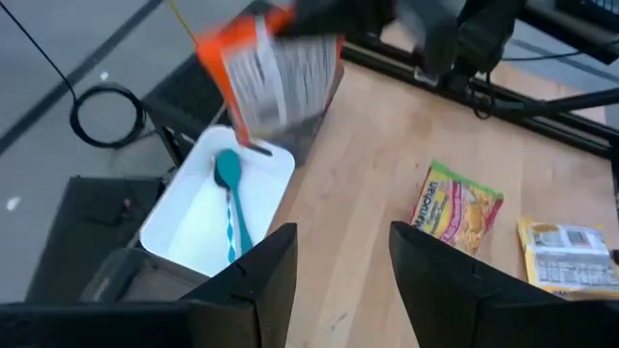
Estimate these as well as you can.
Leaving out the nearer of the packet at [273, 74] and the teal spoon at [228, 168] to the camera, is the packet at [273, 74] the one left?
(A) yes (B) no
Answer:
B
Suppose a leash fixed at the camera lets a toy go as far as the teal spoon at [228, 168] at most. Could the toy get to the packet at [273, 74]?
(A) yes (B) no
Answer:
A
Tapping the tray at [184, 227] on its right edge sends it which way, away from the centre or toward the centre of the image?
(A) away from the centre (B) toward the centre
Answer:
A
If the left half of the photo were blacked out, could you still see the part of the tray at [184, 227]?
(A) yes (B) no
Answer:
B
